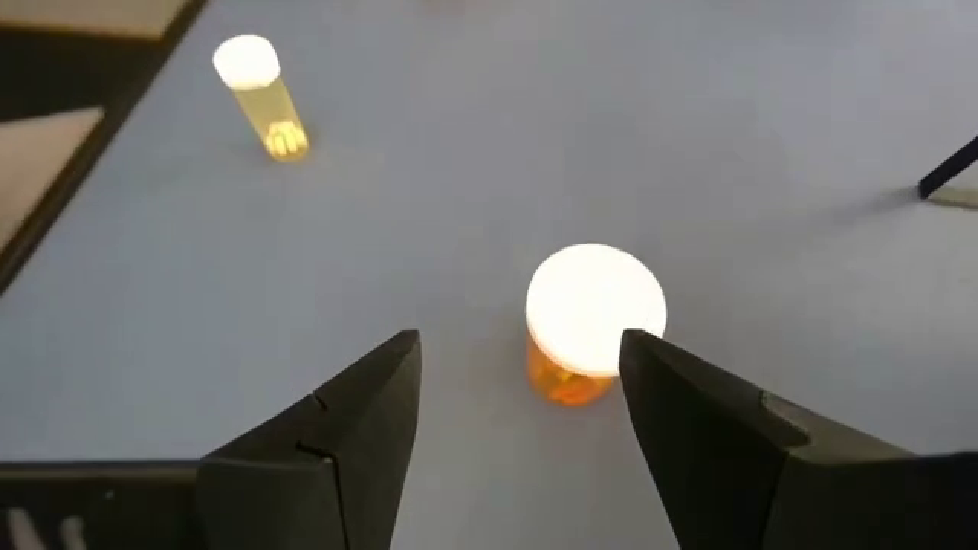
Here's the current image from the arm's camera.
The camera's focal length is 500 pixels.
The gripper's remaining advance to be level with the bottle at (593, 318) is 2 in.
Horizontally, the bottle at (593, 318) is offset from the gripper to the right.
